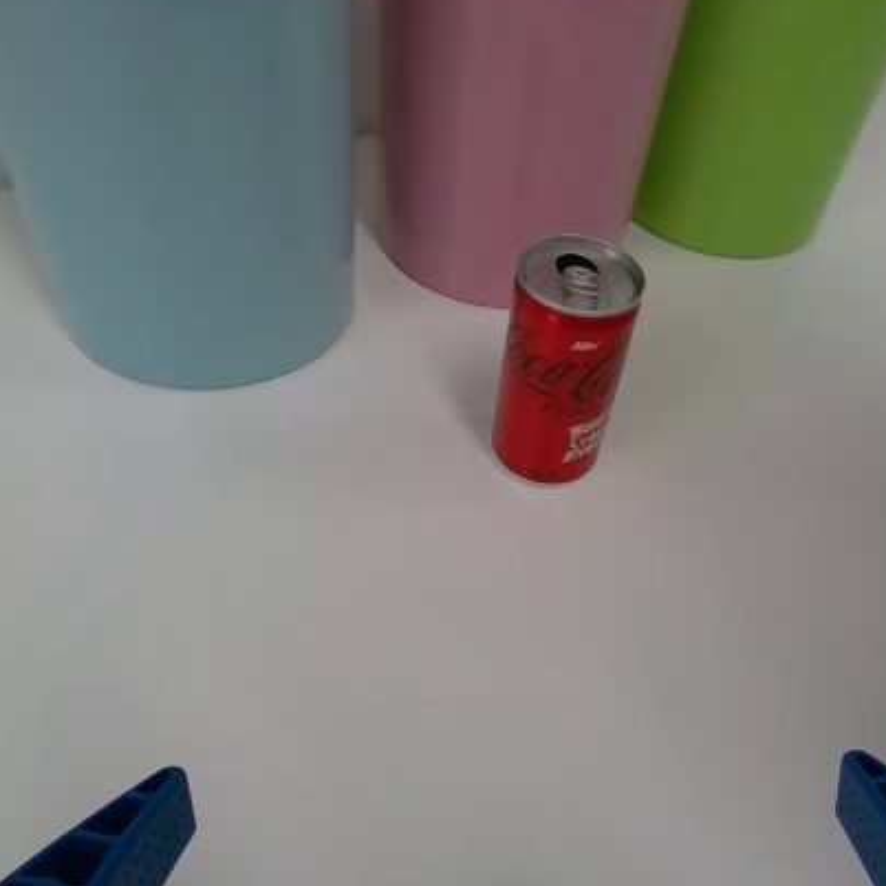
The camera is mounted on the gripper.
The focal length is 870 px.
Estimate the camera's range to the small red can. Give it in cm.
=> roughly 34.8 cm
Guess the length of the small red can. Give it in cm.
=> roughly 11.1 cm
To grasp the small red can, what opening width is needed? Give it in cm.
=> roughly 4.9 cm
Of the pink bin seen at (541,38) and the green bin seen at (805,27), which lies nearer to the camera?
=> the pink bin
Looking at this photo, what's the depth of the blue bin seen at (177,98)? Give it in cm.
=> roughly 30.7 cm
